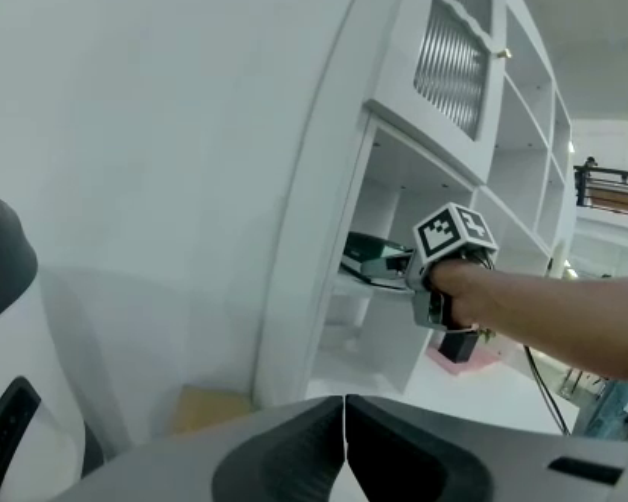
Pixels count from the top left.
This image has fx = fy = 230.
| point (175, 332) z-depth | 0.478 m |
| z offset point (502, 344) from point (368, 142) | 0.460 m |
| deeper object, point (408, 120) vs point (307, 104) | point (307, 104) |
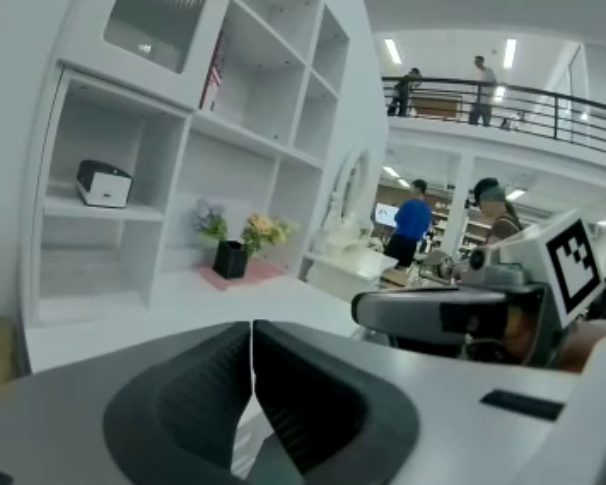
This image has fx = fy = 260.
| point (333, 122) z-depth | 1.049 m |
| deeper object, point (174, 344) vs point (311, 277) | point (311, 277) |
